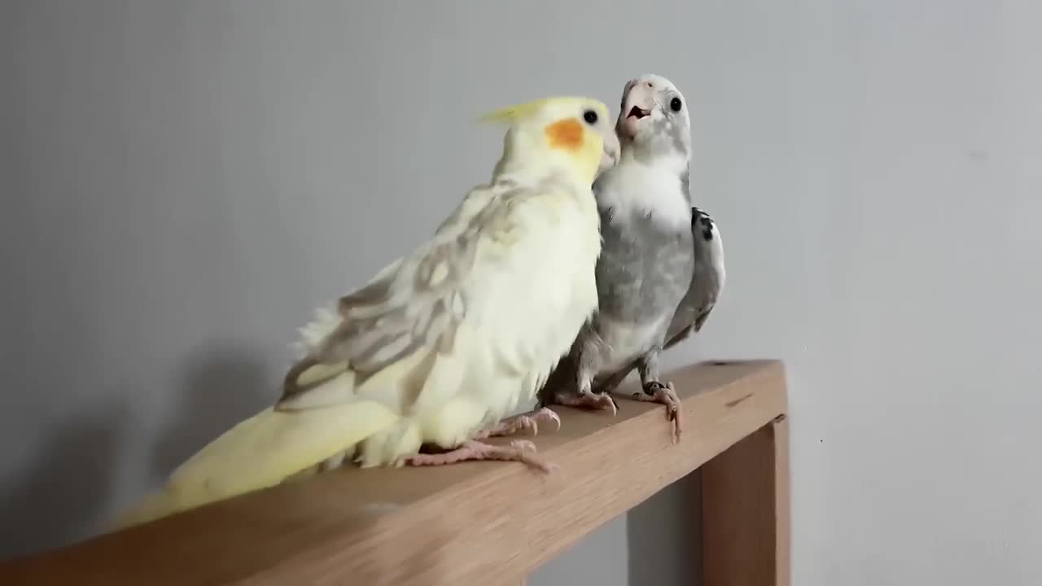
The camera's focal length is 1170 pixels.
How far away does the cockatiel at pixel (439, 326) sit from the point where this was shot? 0.419 meters
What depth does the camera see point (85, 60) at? 0.771 meters
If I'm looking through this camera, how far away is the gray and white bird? 0.552 meters
